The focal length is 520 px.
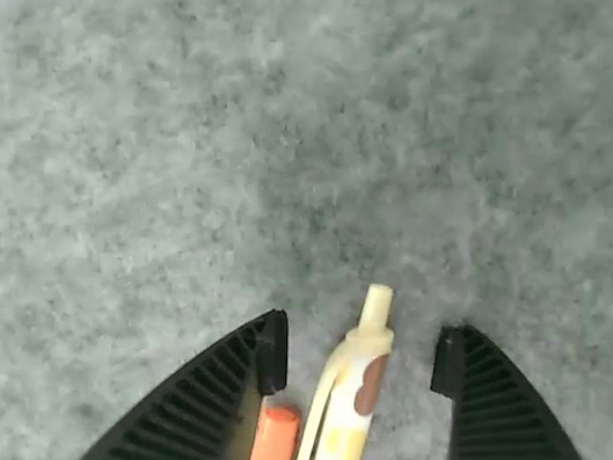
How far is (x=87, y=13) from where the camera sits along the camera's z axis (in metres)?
0.127

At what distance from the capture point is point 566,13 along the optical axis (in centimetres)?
10.6

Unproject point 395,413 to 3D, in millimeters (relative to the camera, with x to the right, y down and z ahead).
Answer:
(22, 45, 125)

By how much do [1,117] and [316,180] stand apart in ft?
0.264

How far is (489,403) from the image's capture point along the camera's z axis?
9.4 cm

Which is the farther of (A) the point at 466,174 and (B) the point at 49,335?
(B) the point at 49,335

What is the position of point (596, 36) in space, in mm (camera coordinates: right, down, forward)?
(60, -40, 106)

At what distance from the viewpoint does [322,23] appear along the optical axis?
0.382ft

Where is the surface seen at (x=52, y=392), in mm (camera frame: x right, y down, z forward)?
(-68, 44, 144)

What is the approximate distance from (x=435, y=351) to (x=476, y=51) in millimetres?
68

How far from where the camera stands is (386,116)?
116 mm

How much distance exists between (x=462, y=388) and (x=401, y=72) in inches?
2.66

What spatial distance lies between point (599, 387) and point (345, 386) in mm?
58

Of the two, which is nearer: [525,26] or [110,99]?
[525,26]

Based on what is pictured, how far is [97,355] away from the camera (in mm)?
139

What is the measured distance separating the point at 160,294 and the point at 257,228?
31 mm

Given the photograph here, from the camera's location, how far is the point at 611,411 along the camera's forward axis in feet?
0.378

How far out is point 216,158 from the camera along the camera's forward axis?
126 mm

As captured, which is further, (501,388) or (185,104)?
(185,104)

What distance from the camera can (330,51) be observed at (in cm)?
11.7
